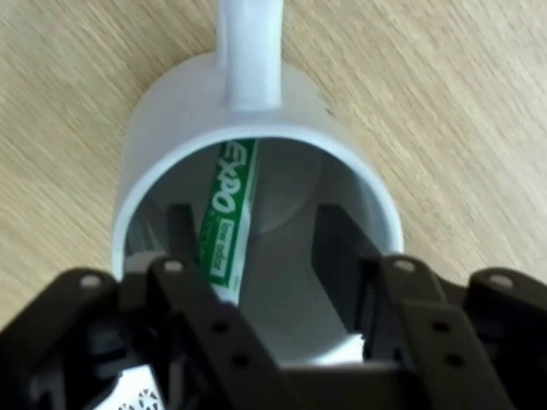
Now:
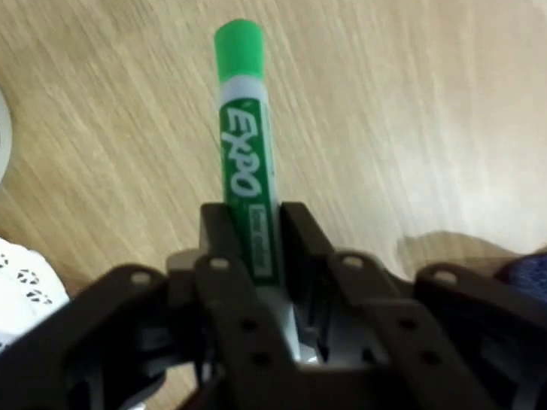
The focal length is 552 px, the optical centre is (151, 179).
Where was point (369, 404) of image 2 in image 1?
on the gripper
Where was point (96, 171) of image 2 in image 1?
[420, 195]
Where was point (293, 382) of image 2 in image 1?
on the gripper
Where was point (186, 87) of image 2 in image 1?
[513, 89]
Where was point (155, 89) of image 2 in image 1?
[478, 98]
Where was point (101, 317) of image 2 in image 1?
on the gripper
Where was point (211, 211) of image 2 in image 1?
on the gripper
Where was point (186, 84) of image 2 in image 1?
[513, 86]
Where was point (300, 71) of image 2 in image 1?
out of view
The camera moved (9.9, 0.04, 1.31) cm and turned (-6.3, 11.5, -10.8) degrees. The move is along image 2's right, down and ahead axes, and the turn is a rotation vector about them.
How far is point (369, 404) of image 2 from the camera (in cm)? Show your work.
In image 1: it moves with the camera, so can't triangulate
Depth by eye ~ 8.7 cm
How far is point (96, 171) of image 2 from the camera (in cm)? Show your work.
In image 1: (420, 195)
Lens distortion: small
Without the rotation = (420, 195) rotated by (6.3, -11.5, 10.8) degrees = (292, 172)
Disparity in x = 292 - 96 = 196 px
Pixels from centre = 292 - 151 = 141 px
Depth = (focal length * move right - pixels from centre * move ahead) / disparity = (552 * 9.9 - 141 * 1.31) / 196 = (5464.8 - 184.71) / 196 = 5280.09 / 196 = 26.9 cm
